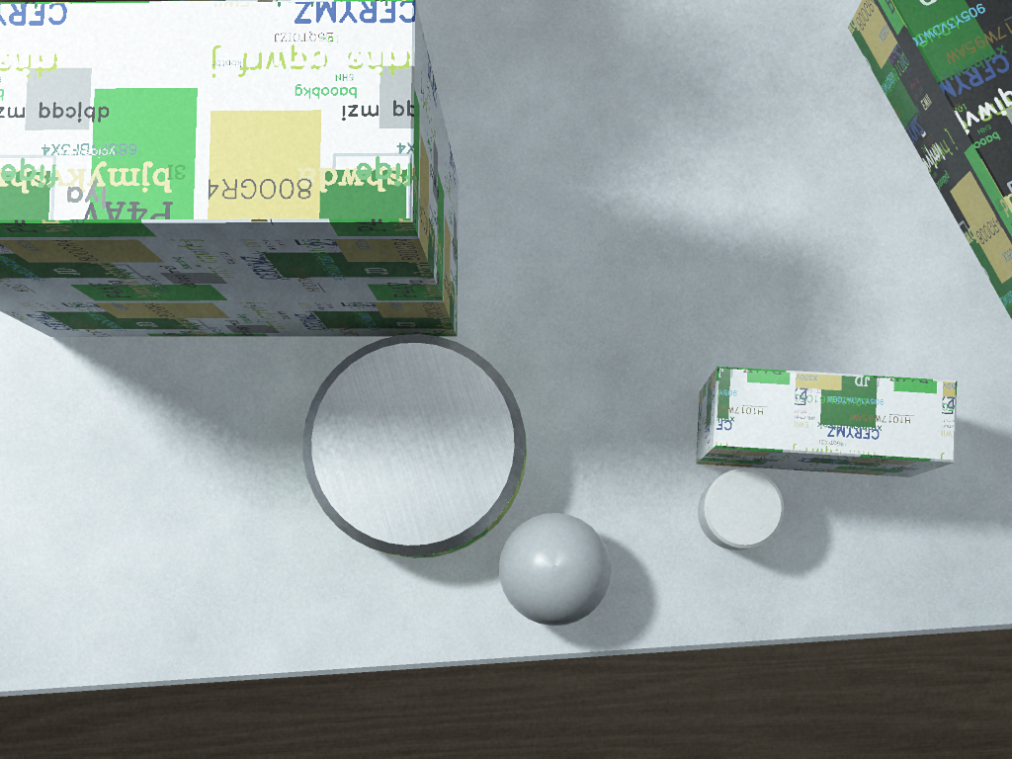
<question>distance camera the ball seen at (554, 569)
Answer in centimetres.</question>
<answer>The camera is 58.1 cm from the ball seen at (554, 569).</answer>
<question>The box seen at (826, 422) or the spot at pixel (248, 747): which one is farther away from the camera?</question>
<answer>The spot at pixel (248, 747) is deeper.</answer>
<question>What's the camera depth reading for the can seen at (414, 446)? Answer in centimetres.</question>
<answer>It's 59.7 cm away.</answer>
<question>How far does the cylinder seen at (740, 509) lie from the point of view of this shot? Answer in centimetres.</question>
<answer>That's 59.4 cm.</answer>
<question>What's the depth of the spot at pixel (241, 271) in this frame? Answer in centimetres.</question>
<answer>Estimated at 51.0 cm.</answer>
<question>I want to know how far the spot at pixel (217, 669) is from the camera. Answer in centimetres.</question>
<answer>62.3 cm.</answer>
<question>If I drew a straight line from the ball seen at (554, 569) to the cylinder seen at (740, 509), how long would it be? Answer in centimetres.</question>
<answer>About 7.5 cm, straight-line.</answer>
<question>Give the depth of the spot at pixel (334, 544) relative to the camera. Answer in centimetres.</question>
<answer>62.8 cm or so.</answer>
